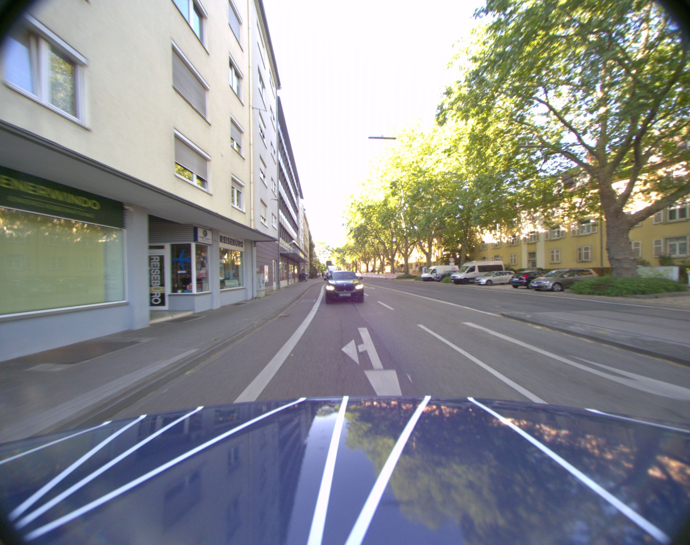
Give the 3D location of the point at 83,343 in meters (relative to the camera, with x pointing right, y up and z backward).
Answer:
(-5.54, -1.44, -5.11)

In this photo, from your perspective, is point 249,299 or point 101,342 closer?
point 101,342

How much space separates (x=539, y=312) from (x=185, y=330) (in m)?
11.8

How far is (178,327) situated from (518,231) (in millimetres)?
43063

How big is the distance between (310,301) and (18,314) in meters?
10.7

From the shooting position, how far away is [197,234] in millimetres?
8582

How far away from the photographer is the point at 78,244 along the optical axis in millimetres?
5536

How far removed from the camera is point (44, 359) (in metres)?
4.46

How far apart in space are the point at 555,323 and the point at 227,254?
45.8ft

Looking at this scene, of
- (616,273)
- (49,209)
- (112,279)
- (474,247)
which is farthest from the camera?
(474,247)

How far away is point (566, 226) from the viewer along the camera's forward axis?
95.1 feet

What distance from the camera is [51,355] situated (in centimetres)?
458

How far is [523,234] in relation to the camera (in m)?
35.2

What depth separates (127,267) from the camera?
598 cm

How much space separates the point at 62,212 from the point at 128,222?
49.8 inches

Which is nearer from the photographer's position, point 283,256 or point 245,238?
point 245,238

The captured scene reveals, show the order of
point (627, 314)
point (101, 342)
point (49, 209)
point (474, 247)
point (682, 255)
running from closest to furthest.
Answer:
point (49, 209) → point (101, 342) → point (627, 314) → point (682, 255) → point (474, 247)

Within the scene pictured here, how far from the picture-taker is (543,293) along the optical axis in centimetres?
1709

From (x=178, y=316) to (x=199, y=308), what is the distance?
28.5 inches

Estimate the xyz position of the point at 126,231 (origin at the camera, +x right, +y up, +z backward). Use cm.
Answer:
(-543, 109, -598)

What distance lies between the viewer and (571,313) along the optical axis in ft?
28.3

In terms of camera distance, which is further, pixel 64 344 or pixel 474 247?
pixel 474 247

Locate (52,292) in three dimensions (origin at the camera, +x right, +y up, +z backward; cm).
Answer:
(-613, -37, -506)
